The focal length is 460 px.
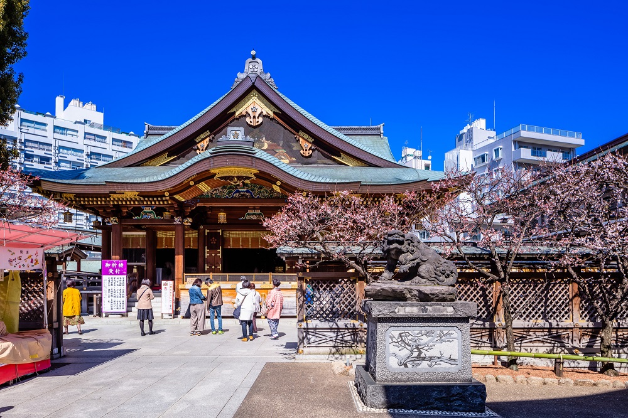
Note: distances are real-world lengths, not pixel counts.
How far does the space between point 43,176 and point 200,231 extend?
22.9 ft

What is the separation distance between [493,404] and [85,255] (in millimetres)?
12926

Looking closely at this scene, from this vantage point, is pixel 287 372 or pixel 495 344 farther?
pixel 495 344

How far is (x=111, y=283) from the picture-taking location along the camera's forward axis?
54.8 ft

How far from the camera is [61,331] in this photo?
32.5ft

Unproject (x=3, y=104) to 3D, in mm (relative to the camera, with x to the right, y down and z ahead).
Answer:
(-9294, -3129, 13773)

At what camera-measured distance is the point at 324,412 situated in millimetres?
5906

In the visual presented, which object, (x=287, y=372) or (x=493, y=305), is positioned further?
(x=493, y=305)

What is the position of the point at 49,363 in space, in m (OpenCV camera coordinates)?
(-4.88, 2.85, 8.48)

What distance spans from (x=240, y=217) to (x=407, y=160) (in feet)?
153

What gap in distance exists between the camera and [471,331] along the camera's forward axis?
32.2 feet

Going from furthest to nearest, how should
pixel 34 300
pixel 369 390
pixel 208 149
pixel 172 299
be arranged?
pixel 208 149
pixel 172 299
pixel 34 300
pixel 369 390

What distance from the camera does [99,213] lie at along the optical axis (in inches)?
768

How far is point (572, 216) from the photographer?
10.9 metres

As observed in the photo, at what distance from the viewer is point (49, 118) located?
5559cm

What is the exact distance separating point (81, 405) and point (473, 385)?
205 inches

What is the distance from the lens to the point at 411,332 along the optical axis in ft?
20.0

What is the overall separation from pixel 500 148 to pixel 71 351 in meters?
45.8

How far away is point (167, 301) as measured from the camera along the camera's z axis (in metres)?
16.9

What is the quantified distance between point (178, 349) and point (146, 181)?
8379mm

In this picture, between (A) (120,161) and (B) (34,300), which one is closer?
(B) (34,300)

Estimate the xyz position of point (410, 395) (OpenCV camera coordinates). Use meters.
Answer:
(1.23, 2.39, 5.88)

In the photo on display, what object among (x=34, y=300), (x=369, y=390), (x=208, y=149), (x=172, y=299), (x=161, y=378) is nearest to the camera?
(x=369, y=390)
